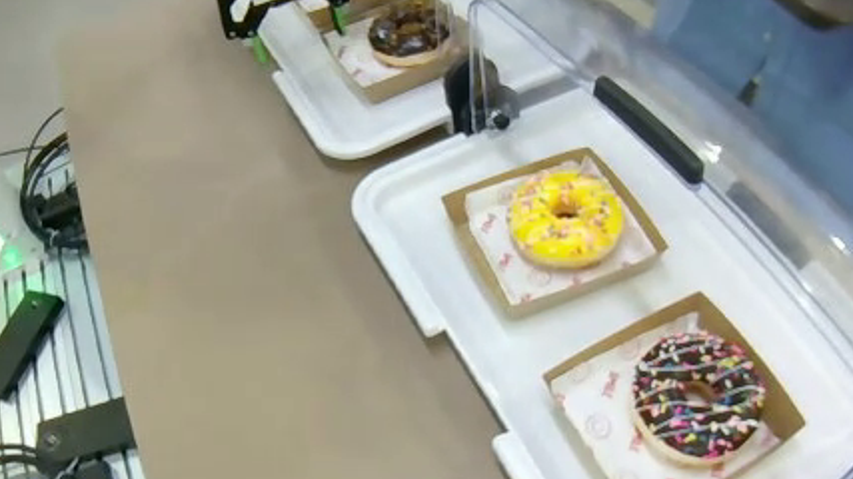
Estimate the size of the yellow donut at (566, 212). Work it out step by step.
True span ≈ 9.1 cm
Edges: (510, 220), (622, 220)
Span in the image = 622 − 510 = 112 px
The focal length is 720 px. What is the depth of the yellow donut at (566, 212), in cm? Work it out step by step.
Depth = focal length × true span / span in the image = 720 × 9.1 / 112 = 58.5 cm
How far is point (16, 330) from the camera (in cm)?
83.9
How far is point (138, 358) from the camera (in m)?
0.606
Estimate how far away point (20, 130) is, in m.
2.328
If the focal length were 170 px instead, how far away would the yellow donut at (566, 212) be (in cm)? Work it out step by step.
Depth = focal length × true span / span in the image = 170 × 9.1 / 112 = 13.8 cm
